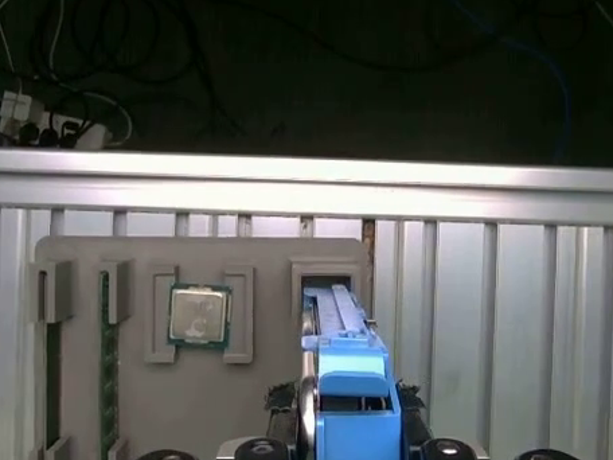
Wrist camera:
depth order the disk seen at (x=356, y=447) vs the spot at (x=200, y=198) - farther:
spot at (x=200, y=198)
depth order the spot at (x=311, y=34) vs the memory stick seen at (x=108, y=382) - farther:
spot at (x=311, y=34)
depth order the spot at (x=120, y=133) vs the grey holder plate seen at (x=274, y=250) - farther:
spot at (x=120, y=133)
depth order the spot at (x=35, y=71) vs the processor chip seen at (x=202, y=316) - farther:
spot at (x=35, y=71)
the processor chip seen at (x=202, y=316) / the disk seen at (x=356, y=447) distance (cm):
20
depth at the spot at (x=567, y=273) (cm):
34
line length the grey holder plate seen at (x=274, y=250) to the memory stick seen at (x=108, y=382) (cm):
12
